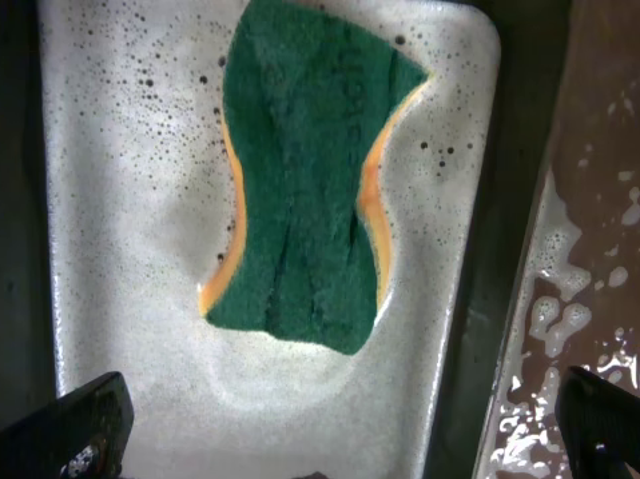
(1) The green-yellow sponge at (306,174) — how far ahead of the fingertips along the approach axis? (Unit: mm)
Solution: Projected onto the approach axis, the distance from the fingertips to the green-yellow sponge at (306,174) comes to 80 millimeters.
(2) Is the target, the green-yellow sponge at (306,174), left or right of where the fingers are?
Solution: In this image, the green-yellow sponge at (306,174) sits on the gripper's left.
